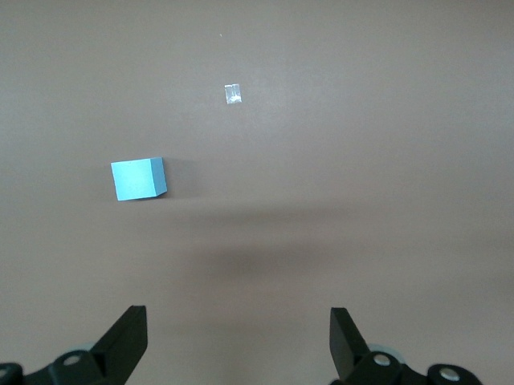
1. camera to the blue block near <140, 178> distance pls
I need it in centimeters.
47.5 cm.
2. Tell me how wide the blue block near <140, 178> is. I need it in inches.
3.0 in.
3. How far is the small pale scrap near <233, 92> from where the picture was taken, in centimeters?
50.7 cm.
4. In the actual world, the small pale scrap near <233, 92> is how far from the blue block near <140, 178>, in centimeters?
20.2 cm.
